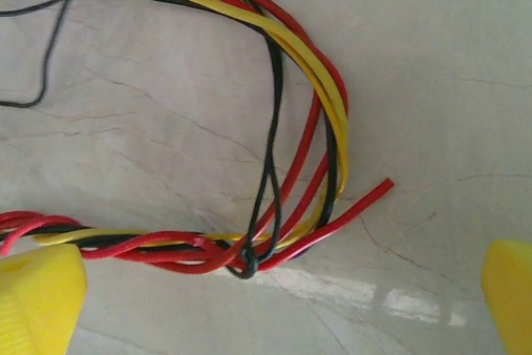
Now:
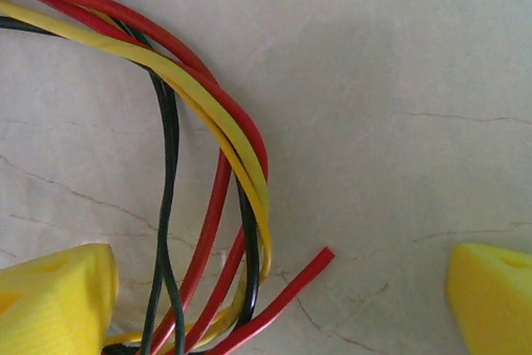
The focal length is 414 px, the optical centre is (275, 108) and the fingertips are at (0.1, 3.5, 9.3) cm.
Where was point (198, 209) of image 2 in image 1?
[291, 144]
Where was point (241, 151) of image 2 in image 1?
[330, 92]
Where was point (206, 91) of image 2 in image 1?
[306, 50]
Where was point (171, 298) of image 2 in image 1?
[274, 194]
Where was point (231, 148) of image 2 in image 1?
[322, 90]
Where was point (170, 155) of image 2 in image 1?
[276, 94]
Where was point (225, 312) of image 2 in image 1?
[303, 222]
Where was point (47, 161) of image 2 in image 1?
[183, 102]
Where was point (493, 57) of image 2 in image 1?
[531, 38]
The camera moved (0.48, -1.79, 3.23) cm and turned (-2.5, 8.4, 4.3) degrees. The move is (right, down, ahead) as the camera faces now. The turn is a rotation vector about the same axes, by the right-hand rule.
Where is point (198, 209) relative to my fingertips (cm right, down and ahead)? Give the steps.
Match in image 1: (291, 144)
Lens distortion: small
With the camera's turn undone = (291, 144) rotated by (2.5, -8.4, -4.3) degrees = (232, 127)
Disparity in y = 127 - 209 = -82 px
Pixels from centre = 127 - 108 = 19 px
Depth = (focal length * move down - pixels from centre * move ahead) / disparity = (414 * (-1.79) - 19 * 3.23) / (-82) = (-741.06 - 61.37) / (-82) = -802.43 / (-82) = 9.8 cm
Right of the camera = (x - centre x) * depth / focal length = (198 - 275) * 9.8 / 414 = -1.8 cm
Down from the camera = (y - centre y) * depth / focal length = (209 - 108) * 9.8 / 414 = 2.4 cm
Offset = (right, down, depth) - fingertips = (-1.8, 2.4, 9.8) - (0.1, 3.5, 9.3) = (-1.9, -1.1, 0.5) cm
Would the fingertips close on that exact spot? maybe
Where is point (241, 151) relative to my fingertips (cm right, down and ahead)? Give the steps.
Match in image 1: (330, 92)
Lens distortion: small
With the camera's turn undone = (330, 92) rotated by (2.5, -8.4, -4.3) degrees = (267, 72)
Disparity in y = 72 - 151 = -79 px
Pixels from centre = 72 - 108 = -36 px
Depth = (focal length * move down - pixels from centre * move ahead) / disparity = (414 * (-1.79) - (-36) * 3.23) / (-79) = (-741.06 - (-116.28)) / (-79) = -624.78 / (-79) = 7.9 cm
Right of the camera = (x - centre x) * depth / focal length = (241 - 275) * 7.9 / 414 = -0.6 cm
Down from the camera = (y - centre y) * depth / focal length = (151 - 108) * 7.9 / 414 = 0.8 cm
Offset = (right, down, depth) - fingertips = (-0.6, 0.8, 7.9) - (0.1, 3.5, 9.3) = (-0.7, -2.7, -1.4) cm
Would the fingertips close on that exact spot? no
